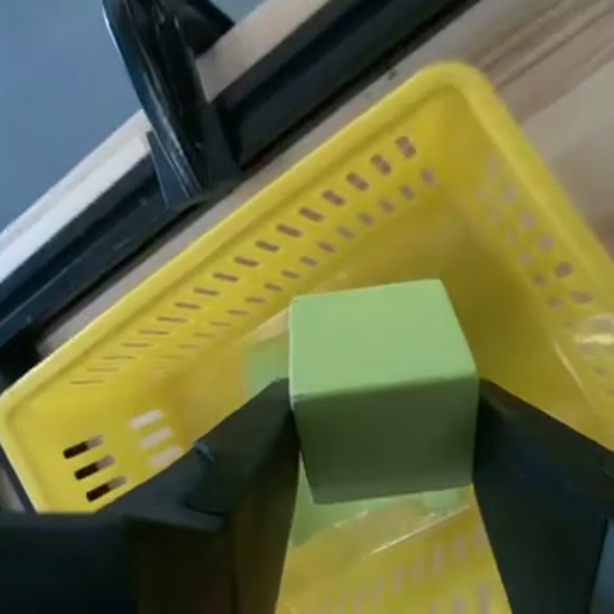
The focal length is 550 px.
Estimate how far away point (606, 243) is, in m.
0.157
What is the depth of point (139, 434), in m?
0.185
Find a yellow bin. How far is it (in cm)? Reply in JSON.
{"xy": [423, 196], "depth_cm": 16.1}
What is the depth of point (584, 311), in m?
0.123
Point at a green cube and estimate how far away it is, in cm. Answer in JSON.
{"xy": [381, 360], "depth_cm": 9.4}
